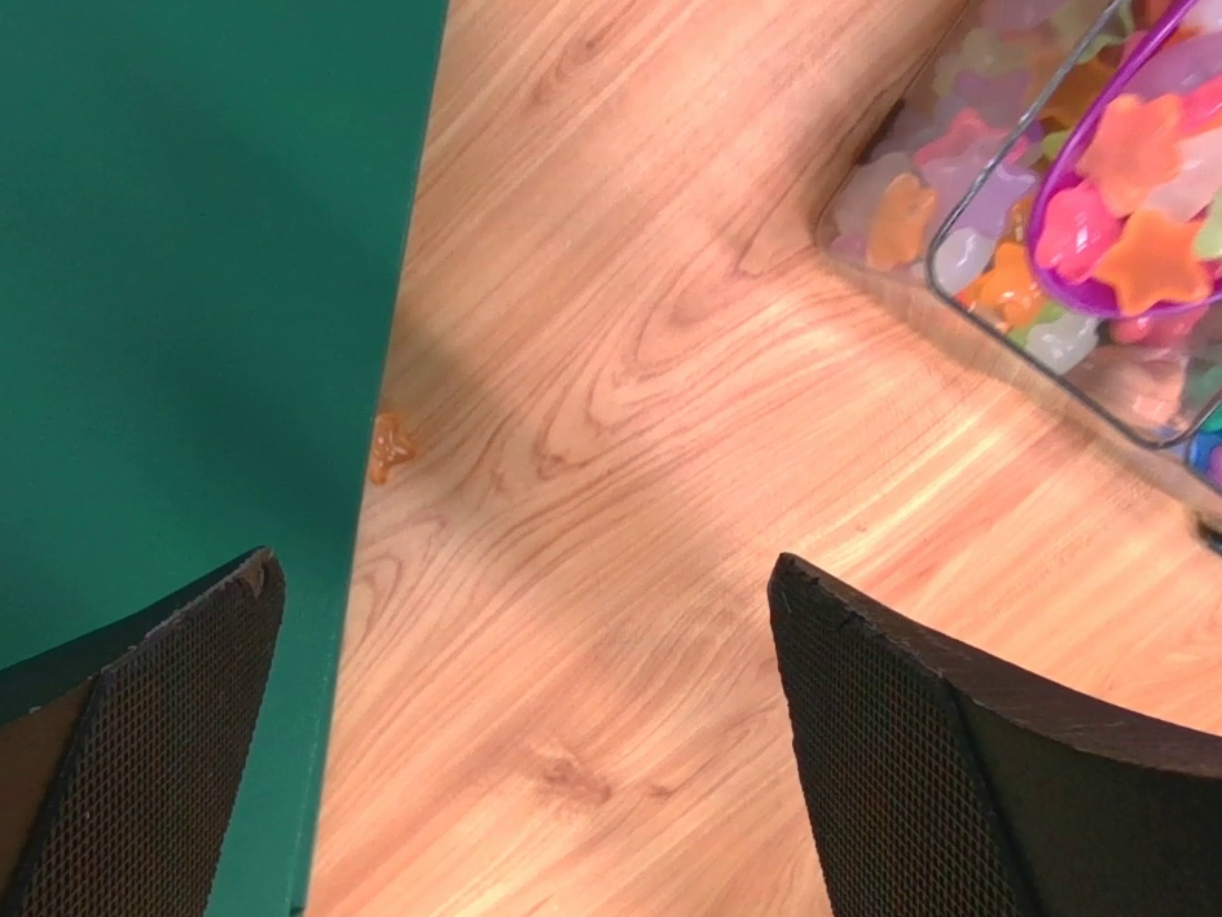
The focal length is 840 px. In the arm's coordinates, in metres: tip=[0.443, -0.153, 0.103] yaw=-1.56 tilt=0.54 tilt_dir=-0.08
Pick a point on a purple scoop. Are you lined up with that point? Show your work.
Purple scoop: pixel (1089, 295)
Spot straight below the gripper: (509, 424)
Error right in the image ~ 0.145 m
Error up in the image ~ 0.038 m
Image right, in the arm's axes = (cos(yaw), sin(yaw)) = (cos(-1.56), sin(-1.56)) = (0.011, -1.000)
Image up, in the arm's axes = (-sin(yaw), cos(yaw)) = (1.000, 0.011)
Move = error right * image right + error up * image up = 0.145 * (0.011, -1.000) + 0.038 * (1.000, 0.011) = (0.040, -0.145) m
Goal = tip + move = (0.443, -0.153) + (0.040, -0.145) = (0.483, -0.298) m
Length of the move = sqrt(0.040**2 + (-0.145)**2) = 0.150 m
Lined up (within 0.02 m)? 0.150 >= 0.02, so no
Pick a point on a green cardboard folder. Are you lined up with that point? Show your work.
Green cardboard folder: pixel (53, 192)
Spot straight below the gripper: (509, 424)
Error right in the image ~ -0.097 m
Error up in the image ~ 0.062 m
Image right, in the arm's axes = (cos(yaw), sin(yaw)) = (cos(-1.56), sin(-1.56)) = (0.011, -1.000)
Image up, in the arm's axes = (-sin(yaw), cos(yaw)) = (1.000, 0.011)
Move = error right * image right + error up * image up = -0.097 * (0.011, -1.000) + 0.062 * (1.000, 0.011) = (0.061, 0.098) m
Goal = tip + move = (0.443, -0.153) + (0.061, 0.098) = (0.504, -0.055) m
Length of the move = sqrt(0.061**2 + 0.098**2) = 0.115 m
Lined up (within 0.02 m)? 0.115 >= 0.02, so no
